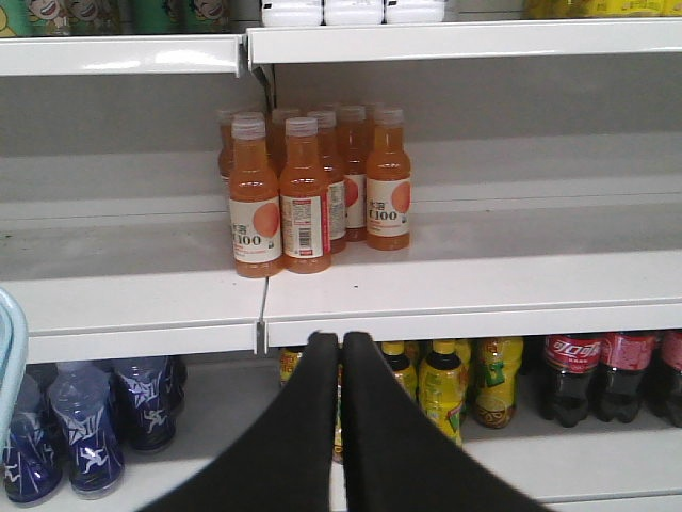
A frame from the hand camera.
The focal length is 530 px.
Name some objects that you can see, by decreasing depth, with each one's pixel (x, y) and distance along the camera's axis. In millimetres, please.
- dark soda bottle: [665, 397], 826 mm
- dark soda bottle: [616, 393], 816 mm
- dark soda bottle: [570, 361], 789 mm
- yellow bottle: [498, 358], 786 mm
- orange juice bottle: [351, 129], 743 mm
- orange juice bottle: [388, 165], 720 mm
- yellow bottle: [440, 389], 708 mm
- dark blue bottle: [32, 472], 707 mm
- orange juice bottle: [330, 160], 694 mm
- dark blue bottle: [79, 396], 683 mm
- orange juice bottle: [277, 148], 677 mm
- orange juice bottle: [304, 181], 651 mm
- orange juice bottle: [255, 211], 647 mm

